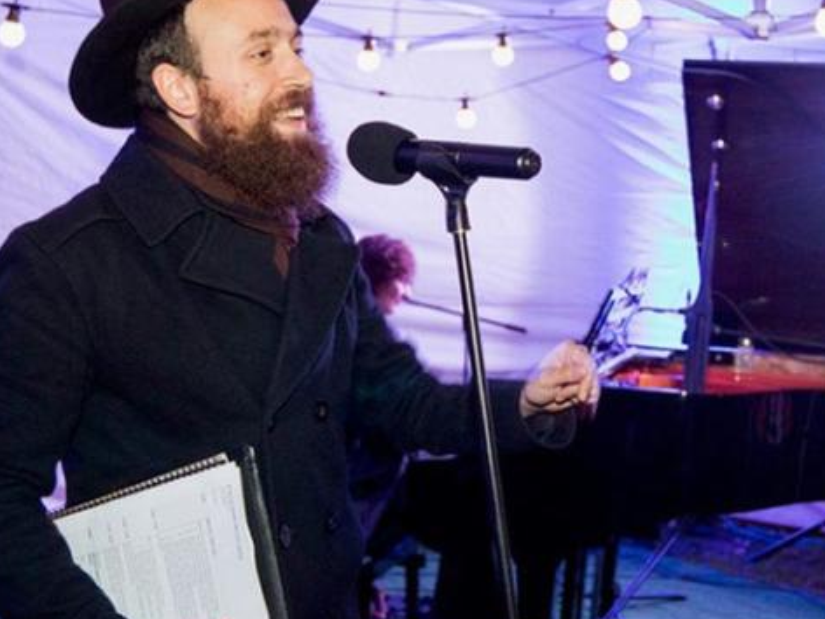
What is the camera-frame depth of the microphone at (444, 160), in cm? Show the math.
Edges: (347, 141), (536, 176)
Physical span parallel to the image plane ≈ 28.2 cm
Apparent span = √((536 - 347)² + (176 - 141)²) = 192 px
Focal length ≈ 1250 px
Distance from the camera = focal length · physical span / apparent span = 1250 · 28.2 / 192 = 183.6 cm
